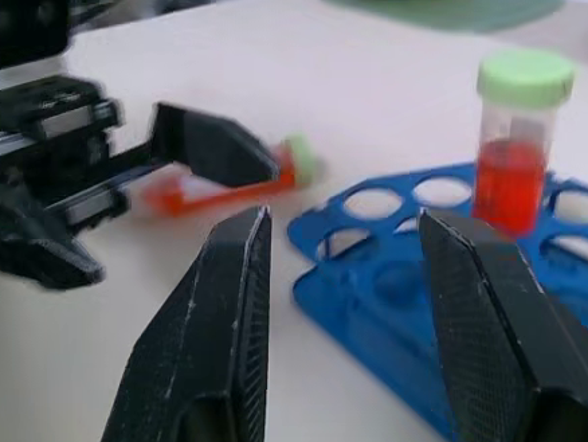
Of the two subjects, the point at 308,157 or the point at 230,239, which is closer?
the point at 230,239

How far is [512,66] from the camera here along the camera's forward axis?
0.20m

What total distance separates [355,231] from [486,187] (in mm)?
63

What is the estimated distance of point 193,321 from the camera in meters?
0.07

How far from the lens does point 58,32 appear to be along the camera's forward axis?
19.9 cm

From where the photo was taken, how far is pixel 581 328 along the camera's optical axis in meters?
0.06

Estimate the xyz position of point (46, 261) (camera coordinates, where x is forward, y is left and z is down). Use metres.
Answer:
(0.148, 0.069, 0.011)

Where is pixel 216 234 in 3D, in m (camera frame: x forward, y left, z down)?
(0.083, 0.012, 0.002)

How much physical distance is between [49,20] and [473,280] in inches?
7.36

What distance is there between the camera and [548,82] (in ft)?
0.60

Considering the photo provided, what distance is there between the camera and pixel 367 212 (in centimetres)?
28.2

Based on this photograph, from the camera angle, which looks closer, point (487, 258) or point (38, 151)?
point (487, 258)

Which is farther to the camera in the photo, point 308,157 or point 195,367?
point 308,157

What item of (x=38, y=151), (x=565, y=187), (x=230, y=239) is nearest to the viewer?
(x=230, y=239)

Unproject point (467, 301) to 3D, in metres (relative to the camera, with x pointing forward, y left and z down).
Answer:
(0.074, -0.024, 0.011)

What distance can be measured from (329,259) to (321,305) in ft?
0.11

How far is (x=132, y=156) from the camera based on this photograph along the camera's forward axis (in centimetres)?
22.6

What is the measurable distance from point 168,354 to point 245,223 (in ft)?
0.09

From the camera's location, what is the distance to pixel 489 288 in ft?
0.23

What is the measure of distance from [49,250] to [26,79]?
0.10 meters

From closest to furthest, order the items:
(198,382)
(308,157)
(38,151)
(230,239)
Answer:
(198,382) < (230,239) < (38,151) < (308,157)

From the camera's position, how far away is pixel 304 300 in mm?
264

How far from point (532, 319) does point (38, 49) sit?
0.653 feet
